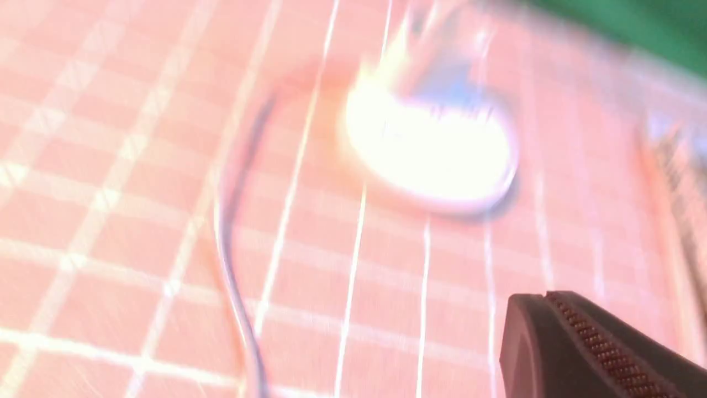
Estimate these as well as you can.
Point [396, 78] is 1.7 inches above the table.
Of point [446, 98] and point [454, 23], point [446, 98] is lower.
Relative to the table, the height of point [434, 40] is 3.2 inches.
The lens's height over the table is 10.4 inches.
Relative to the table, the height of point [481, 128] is 1.2 inches.
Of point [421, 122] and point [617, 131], point [421, 122] is higher.
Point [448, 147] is 1.2 inches above the table.
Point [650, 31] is 1.1 inches above the table.
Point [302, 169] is 0.0 inches above the table.
